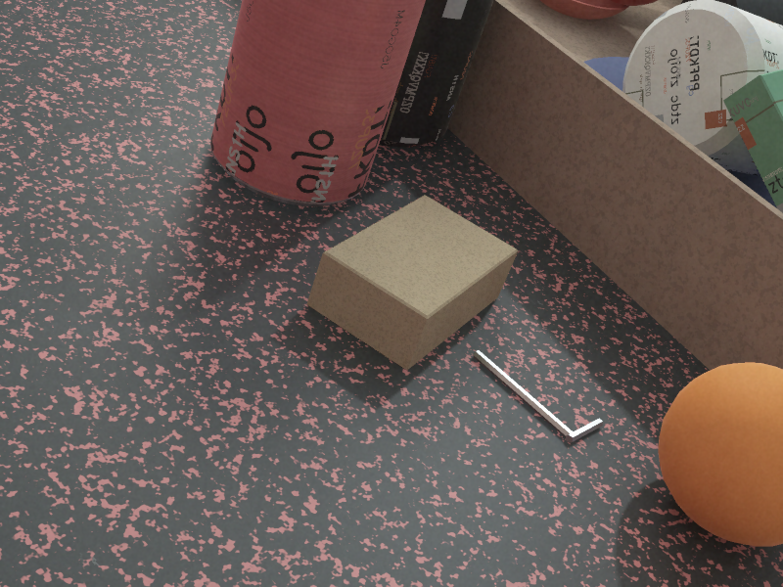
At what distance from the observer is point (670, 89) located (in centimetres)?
57.1

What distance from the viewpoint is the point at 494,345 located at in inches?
17.19

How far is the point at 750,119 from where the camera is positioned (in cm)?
51.6

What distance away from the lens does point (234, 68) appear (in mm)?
459

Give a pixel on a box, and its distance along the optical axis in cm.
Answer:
[411,280], 40.8 cm

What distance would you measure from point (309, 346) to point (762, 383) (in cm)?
16.0

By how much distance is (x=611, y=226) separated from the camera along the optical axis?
0.50 meters

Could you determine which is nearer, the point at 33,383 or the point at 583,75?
the point at 33,383

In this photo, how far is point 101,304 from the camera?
386 mm

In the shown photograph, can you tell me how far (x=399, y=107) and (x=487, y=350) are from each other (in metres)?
0.16

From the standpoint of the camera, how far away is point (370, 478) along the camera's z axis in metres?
0.35

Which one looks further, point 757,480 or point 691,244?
point 691,244

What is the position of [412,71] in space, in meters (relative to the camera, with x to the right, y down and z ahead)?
(0.010, -0.107, 0.521)

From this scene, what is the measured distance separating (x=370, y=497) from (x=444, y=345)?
3.72 inches

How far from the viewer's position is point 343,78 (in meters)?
0.44

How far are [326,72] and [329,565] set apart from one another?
206 mm

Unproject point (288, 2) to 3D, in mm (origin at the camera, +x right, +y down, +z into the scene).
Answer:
(-41, -115, 426)
